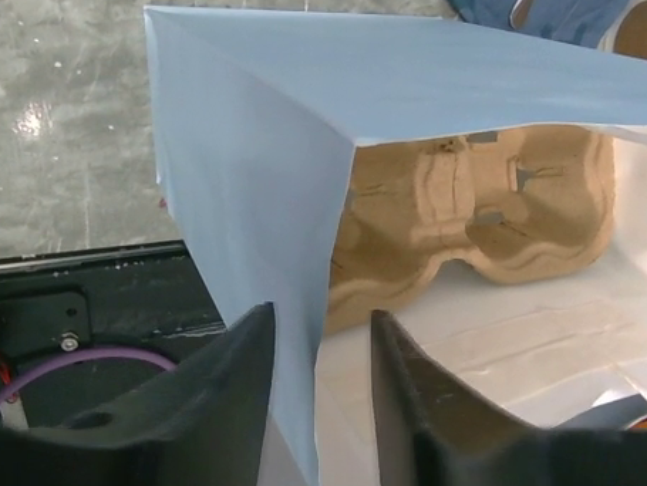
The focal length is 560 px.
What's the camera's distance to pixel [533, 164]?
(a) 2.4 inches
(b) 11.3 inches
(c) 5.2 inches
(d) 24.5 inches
(b)
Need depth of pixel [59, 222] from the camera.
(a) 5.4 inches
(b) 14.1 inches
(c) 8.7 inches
(b)
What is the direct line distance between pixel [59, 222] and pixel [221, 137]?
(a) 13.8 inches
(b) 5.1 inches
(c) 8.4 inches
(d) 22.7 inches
(c)
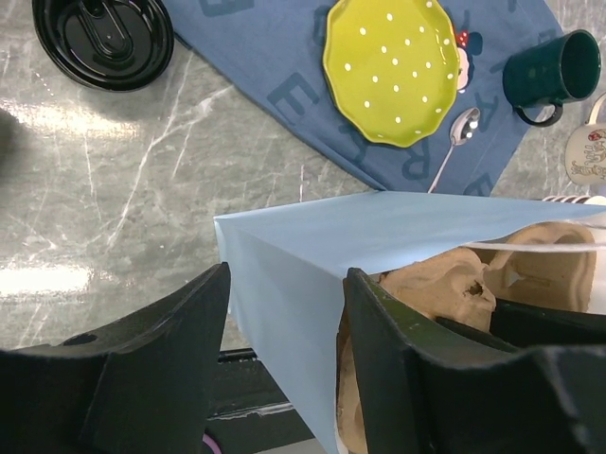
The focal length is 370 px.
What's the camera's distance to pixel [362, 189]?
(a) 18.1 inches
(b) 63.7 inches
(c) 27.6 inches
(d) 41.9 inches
(a)
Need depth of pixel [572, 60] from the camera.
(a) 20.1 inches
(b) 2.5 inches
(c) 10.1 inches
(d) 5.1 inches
(a)
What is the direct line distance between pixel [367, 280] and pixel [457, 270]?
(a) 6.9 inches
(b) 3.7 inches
(b)
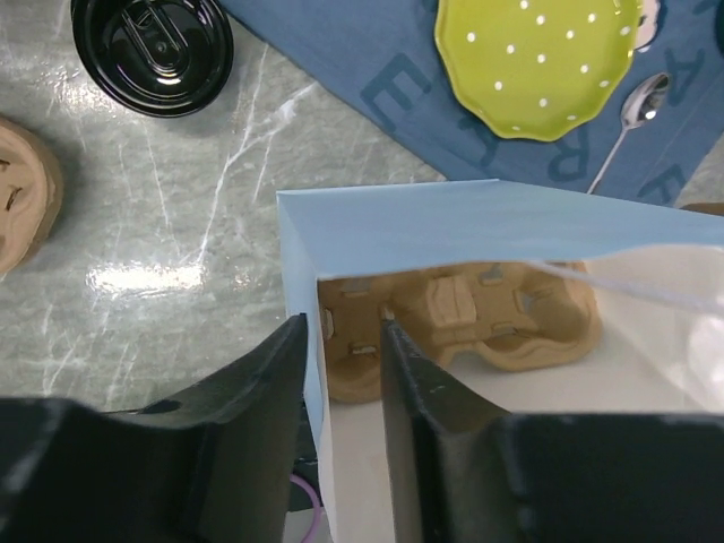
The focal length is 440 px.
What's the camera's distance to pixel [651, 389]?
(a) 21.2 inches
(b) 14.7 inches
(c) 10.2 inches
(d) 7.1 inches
(c)
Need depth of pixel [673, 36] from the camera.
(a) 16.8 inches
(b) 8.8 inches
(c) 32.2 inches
(a)
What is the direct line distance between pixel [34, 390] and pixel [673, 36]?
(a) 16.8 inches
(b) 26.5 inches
(b)
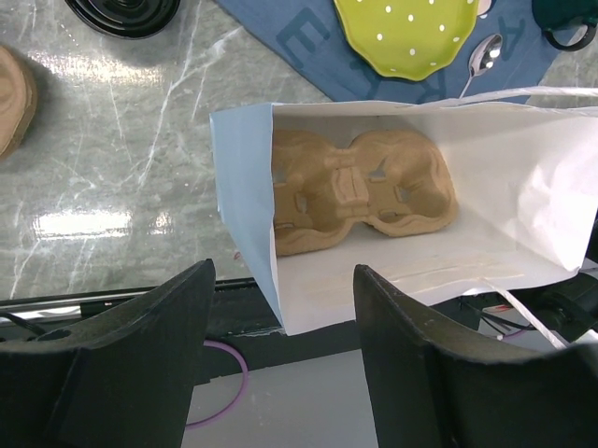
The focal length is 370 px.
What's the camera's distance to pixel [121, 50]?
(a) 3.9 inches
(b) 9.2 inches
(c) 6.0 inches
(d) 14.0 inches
(d)
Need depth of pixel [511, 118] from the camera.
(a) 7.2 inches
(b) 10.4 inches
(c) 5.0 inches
(b)
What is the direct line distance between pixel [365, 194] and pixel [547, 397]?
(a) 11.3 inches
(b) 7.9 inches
(a)
